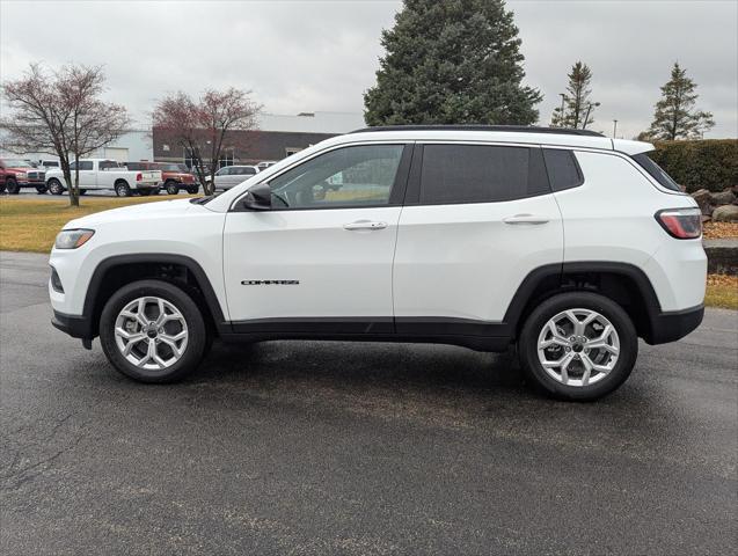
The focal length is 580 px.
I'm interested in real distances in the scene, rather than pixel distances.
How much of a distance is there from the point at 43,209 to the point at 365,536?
24271mm

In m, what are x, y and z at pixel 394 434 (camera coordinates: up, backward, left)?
(-0.97, -3.59, -0.16)

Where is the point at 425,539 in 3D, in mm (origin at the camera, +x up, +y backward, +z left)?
(-1156, -2564, -251)

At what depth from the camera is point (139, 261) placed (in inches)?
166

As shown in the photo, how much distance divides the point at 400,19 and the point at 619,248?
19307mm

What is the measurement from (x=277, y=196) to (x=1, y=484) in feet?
7.80

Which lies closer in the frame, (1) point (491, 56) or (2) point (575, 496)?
(2) point (575, 496)

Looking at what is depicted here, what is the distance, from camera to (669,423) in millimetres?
3830

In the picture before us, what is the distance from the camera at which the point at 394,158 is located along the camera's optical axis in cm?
417

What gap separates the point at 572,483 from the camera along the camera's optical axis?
120 inches

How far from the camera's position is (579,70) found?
47.2 meters

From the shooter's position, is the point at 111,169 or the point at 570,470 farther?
the point at 111,169

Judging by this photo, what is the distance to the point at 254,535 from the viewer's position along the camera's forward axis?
2.58 m

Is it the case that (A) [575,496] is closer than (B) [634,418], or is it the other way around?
(A) [575,496]

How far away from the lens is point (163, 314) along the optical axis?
169 inches

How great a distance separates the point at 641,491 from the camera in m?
2.99

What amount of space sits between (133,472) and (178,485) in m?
0.32

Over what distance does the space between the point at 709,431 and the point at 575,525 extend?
161 centimetres

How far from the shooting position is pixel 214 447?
339 centimetres

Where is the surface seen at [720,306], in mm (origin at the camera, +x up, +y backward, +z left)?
(-363, -7414, -4492)

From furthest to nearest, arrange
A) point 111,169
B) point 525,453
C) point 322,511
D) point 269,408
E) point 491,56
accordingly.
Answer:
1. point 111,169
2. point 491,56
3. point 269,408
4. point 525,453
5. point 322,511

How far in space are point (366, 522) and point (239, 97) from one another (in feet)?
105

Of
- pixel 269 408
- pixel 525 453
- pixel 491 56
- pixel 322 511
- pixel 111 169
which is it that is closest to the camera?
pixel 322 511
